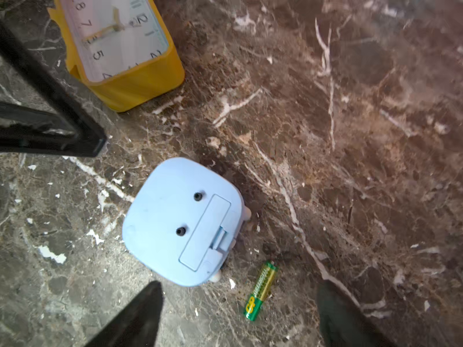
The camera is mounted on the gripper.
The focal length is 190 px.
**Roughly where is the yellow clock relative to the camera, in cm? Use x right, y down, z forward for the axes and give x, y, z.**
-12.2, -11.7, 20.8

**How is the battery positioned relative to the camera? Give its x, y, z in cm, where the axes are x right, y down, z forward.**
2.8, 8.0, 17.8

